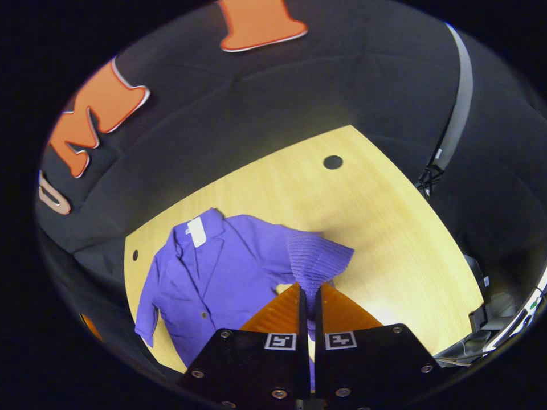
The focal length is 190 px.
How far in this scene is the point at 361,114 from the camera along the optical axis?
0.448 m

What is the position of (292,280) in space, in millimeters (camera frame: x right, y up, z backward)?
(33, -171, -338)

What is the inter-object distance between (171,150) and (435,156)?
1026mm

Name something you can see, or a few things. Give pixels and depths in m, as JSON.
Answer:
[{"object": "wooden table", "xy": [394, 239], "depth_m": 0.303}, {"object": "purple button-up garment", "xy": [212, 279], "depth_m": 0.390}]

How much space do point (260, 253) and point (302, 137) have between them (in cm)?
39.5

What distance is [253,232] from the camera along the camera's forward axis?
0.416 metres

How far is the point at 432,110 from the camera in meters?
0.339

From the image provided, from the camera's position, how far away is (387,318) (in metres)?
0.224

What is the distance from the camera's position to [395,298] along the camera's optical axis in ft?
0.789

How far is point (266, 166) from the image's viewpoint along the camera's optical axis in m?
0.544

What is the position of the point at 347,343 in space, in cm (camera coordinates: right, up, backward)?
(2.9, -6.9, -5.3)

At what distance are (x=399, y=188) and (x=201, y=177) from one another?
557 mm

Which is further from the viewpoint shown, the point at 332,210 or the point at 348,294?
the point at 332,210

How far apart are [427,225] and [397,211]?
0.079 meters

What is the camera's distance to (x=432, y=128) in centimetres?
40.6

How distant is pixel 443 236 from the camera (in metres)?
0.254

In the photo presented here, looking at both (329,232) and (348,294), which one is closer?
(348,294)

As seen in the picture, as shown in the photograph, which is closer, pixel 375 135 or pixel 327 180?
pixel 327 180
